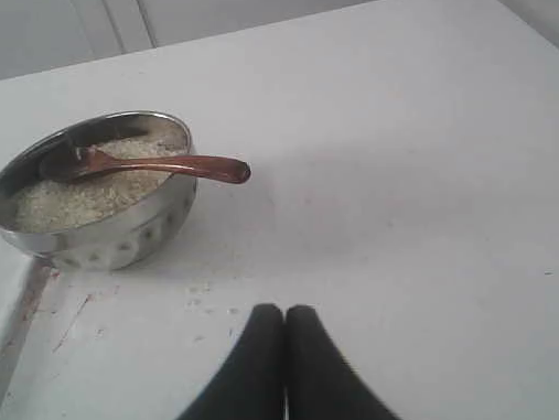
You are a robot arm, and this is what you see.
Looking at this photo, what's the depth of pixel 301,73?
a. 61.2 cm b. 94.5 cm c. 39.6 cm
a

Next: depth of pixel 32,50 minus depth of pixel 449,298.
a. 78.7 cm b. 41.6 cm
a

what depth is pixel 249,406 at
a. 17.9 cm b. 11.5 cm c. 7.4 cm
c

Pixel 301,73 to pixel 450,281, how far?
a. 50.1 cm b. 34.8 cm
b

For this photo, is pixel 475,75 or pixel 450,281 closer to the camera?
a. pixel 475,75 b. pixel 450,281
b

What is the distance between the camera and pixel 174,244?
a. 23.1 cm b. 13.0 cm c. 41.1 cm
c

